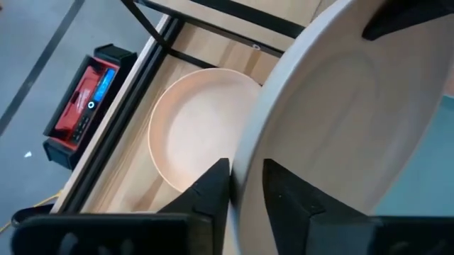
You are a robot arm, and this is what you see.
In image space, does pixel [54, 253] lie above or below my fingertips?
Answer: below
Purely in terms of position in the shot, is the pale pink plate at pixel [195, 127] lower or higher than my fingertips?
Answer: higher
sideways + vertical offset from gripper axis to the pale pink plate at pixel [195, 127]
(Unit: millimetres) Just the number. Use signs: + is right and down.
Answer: [-61, 61]
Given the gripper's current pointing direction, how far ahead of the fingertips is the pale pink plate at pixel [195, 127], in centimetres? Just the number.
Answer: 23.0
